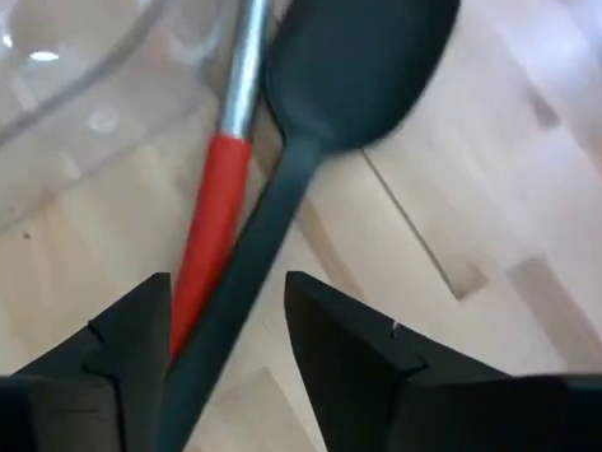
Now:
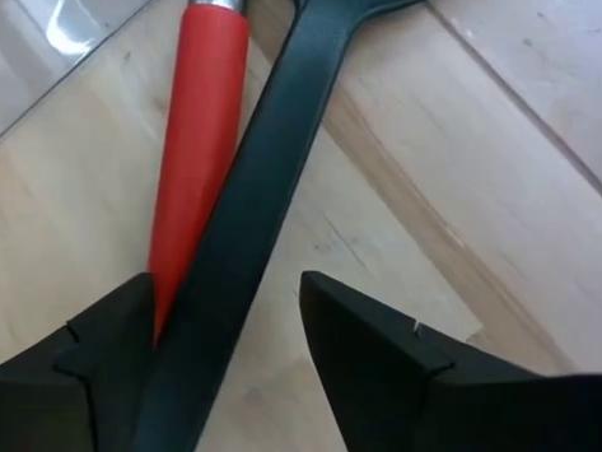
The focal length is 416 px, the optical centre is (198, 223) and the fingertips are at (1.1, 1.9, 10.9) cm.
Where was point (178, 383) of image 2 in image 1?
[190, 382]
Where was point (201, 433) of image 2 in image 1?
[192, 432]
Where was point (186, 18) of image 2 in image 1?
[214, 143]
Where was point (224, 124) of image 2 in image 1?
[231, 213]
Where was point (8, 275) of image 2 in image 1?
[55, 296]
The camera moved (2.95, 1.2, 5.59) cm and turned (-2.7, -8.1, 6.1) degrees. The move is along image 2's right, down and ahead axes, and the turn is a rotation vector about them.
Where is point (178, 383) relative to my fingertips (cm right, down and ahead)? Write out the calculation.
In image 1: (190, 382)
Lens distortion: small
Corrected for the turn = (190, 382) rotated by (2.7, 8.1, -6.1) degrees = (264, 358)
Disparity in x = 264 - 178 = 86 px
Pixels from centre = 264 - 198 = 66 px
Depth = (focal length * move right - pixels from centre * move ahead) / disparity = (416 * 2.95 - 66 * 5.59) / 86 = (1227.2 - 368.94) / 86 = 858.26 / 86 = 10.0 cm
Right of the camera = (x - centre x) * depth / focal length = (178 - 198) * 10.0 / 416 = -0.5 cm
Down from the camera = (y - centre y) * depth / focal length = (383 - 223) * 10.0 / 416 = 3.8 cm
From the fingertips = (right, down, depth) - fingertips = (-0.5, 3.8, 10.0) - (1.1, 1.9, 10.9) = (-1.6, 1.9, -0.9) cm
If I closed now, would that point be between the fingertips? maybe
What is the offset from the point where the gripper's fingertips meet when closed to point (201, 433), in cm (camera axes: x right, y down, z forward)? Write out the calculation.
In image 1: (192, 432)
Lens distortion: small
Corrected for the turn = (192, 432) rotated by (2.7, 8.1, -6.1) degrees = (272, 407)
Disparity in x = 272 - 201 = 71 px
Pixels from centre = 272 - 198 = 74 px
Depth = (focal length * move right - pixels from centre * move ahead) / disparity = (416 * 2.95 - 74 * 5.59) / 71 = (1227.2 - 413.66) / 71 = 813.54 / 71 = 11.5 cm
Right of the camera = (x - centre x) * depth / focal length = (201 - 198) * 11.5 / 416 = 0.1 cm
Down from the camera = (y - centre y) * depth / focal length = (433 - 223) * 11.5 / 416 = 5.8 cm
From the fingertips = (right, down, depth) - fingertips = (0.1, 5.8, 11.5) - (1.1, 1.9, 10.9) = (-1.0, 3.9, 0.6) cm
If I closed now, would that point be between the fingertips? no
